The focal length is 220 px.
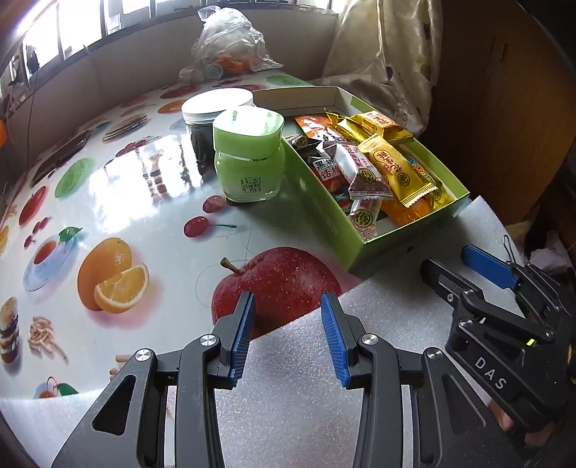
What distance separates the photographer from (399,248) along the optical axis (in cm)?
15.5

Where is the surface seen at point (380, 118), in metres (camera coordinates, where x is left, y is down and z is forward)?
(-0.102, -0.133, 0.198)

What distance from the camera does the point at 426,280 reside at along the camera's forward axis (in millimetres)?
135

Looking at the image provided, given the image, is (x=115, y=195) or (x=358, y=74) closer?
(x=115, y=195)

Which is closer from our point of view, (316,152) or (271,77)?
(316,152)

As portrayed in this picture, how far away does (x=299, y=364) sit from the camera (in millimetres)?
108

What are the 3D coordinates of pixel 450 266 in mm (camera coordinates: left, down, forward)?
(-136, 20, 146)

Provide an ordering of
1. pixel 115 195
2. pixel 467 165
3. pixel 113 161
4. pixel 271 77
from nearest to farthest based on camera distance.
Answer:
pixel 115 195
pixel 113 161
pixel 271 77
pixel 467 165

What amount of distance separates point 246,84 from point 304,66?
1.176 feet

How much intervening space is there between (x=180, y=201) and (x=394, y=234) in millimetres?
170

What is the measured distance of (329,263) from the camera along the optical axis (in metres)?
0.151

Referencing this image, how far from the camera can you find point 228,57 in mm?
363

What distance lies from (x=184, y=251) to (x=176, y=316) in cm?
4.9

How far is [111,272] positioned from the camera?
134mm

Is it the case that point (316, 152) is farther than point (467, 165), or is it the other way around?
point (467, 165)

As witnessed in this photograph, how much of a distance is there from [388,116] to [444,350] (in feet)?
2.112

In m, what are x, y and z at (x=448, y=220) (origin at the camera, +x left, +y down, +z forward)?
(-0.156, -0.021, 0.173)

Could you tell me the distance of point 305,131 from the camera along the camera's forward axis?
22.1cm

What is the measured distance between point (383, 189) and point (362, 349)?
0.116 metres

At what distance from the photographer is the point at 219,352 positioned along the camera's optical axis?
0.074 m

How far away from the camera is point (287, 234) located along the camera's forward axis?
16.3 centimetres

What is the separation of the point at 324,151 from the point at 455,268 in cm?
15.8

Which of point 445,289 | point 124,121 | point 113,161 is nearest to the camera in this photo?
point 445,289
